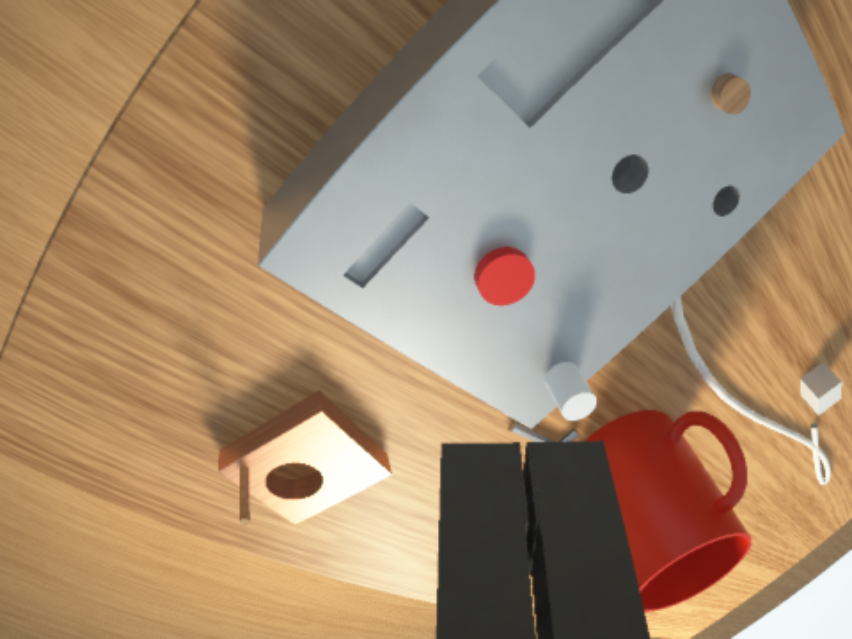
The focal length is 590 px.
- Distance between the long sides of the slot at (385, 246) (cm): 1.0 cm
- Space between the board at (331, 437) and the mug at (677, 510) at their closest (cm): 13.4 cm
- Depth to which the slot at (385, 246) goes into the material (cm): 0.4 cm
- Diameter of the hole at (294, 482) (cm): 3.5 cm
